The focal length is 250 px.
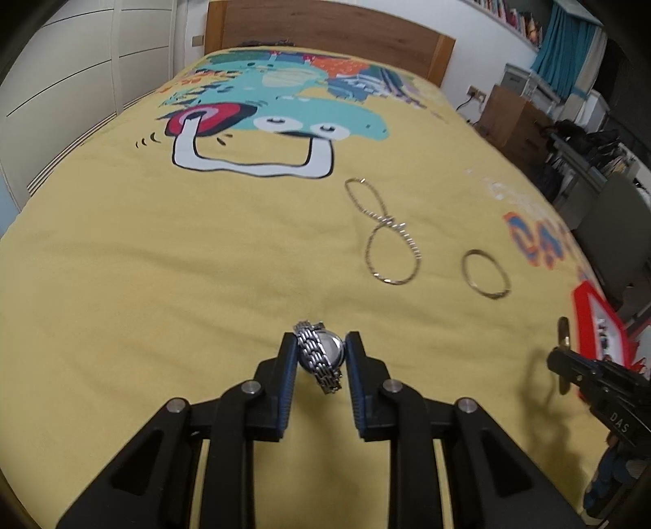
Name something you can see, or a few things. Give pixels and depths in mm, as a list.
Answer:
- watch (320, 355): 109 mm
- bedspread (162, 264): 185 mm

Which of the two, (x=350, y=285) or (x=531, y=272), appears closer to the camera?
(x=350, y=285)

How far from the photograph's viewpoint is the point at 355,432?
13.8 centimetres

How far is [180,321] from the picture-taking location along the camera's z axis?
0.161 meters

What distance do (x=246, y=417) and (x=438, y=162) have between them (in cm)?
48.2

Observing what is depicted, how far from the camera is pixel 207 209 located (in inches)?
9.07

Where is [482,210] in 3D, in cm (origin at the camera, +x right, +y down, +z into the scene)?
(24.9, -9.9, 32.2)

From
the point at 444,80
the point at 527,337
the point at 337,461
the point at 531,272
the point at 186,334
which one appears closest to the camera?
the point at 337,461

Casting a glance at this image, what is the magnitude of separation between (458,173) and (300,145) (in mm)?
292

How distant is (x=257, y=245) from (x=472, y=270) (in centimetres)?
22.3

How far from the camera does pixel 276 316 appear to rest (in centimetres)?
17.8

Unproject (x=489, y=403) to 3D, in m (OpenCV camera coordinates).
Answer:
(0.140, 0.108, 0.154)

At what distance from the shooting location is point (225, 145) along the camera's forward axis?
31.1 centimetres

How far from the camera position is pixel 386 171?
322 millimetres

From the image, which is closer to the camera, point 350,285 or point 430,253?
point 350,285

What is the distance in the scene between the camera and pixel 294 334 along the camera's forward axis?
116 millimetres

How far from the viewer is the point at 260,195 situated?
252 mm

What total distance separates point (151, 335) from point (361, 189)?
0.263 m
